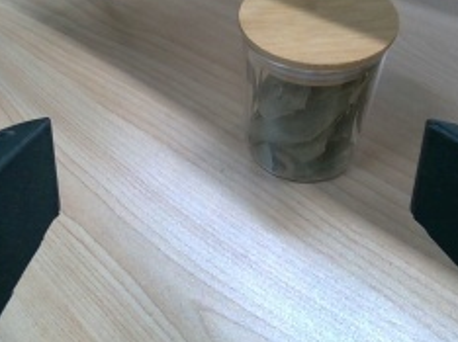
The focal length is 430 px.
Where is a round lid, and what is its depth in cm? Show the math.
Position in the image: (320, 18)
Opposite edges: (241, 21), (398, 21)
Apparent size = 398 - 241 = 157 px
Actual size ≈ 6.5 cm
Distance from the camera = focal length * actual size / apparent size = 430 * 6.5 / 157 = 17.8 cm
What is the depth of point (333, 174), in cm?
22.3
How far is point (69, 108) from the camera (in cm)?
28.2
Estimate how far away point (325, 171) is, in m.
0.219
